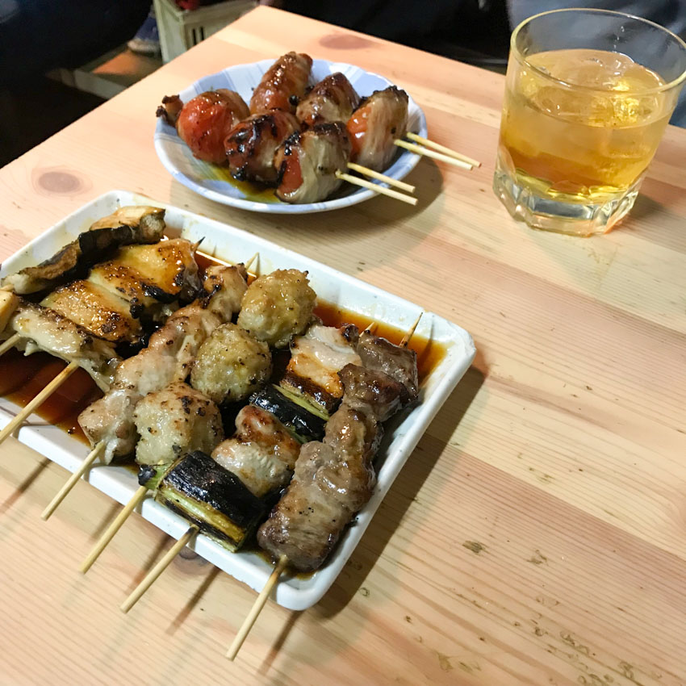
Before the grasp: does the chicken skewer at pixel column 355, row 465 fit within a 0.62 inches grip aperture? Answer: no
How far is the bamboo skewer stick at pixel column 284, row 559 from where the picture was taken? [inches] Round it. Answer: I'd say 12 inches.
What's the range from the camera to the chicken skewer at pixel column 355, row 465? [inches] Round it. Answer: About 12 inches from the camera.
